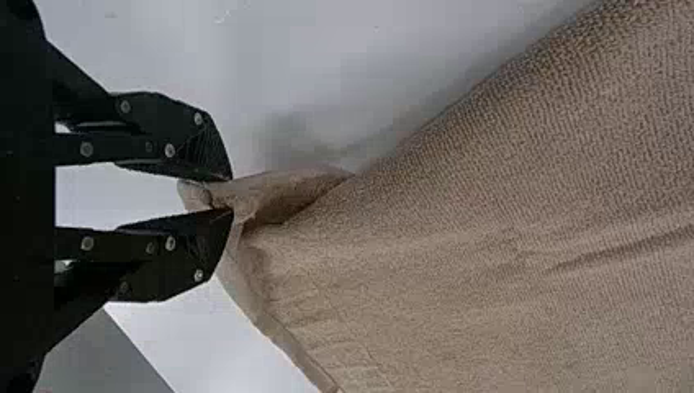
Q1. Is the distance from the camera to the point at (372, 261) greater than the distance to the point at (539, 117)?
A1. yes

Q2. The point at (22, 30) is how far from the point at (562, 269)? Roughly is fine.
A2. Estimated: 0.26 metres.

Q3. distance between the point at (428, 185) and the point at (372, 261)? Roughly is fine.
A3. The distance is about 0.07 metres.

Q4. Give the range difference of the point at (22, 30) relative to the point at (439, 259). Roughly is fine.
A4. Approximately -0.13 metres.

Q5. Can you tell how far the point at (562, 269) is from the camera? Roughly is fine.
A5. 0.21 metres.

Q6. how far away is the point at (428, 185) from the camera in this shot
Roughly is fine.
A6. It's about 0.19 metres away.

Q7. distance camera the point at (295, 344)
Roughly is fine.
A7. Somewhere near 0.30 metres.

